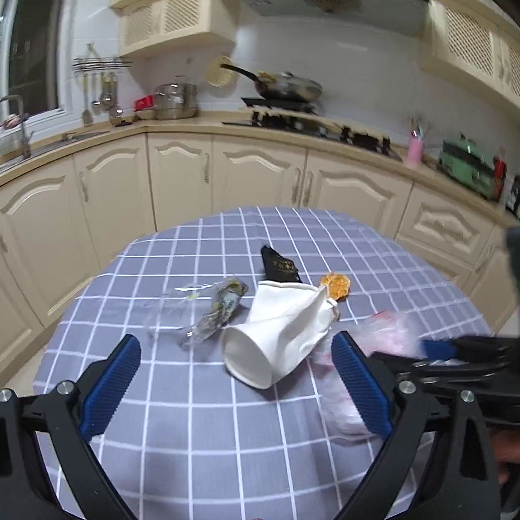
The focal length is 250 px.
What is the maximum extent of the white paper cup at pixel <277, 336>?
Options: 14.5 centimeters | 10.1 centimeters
10.1 centimeters
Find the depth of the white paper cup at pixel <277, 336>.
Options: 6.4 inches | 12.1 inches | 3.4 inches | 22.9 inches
6.4 inches
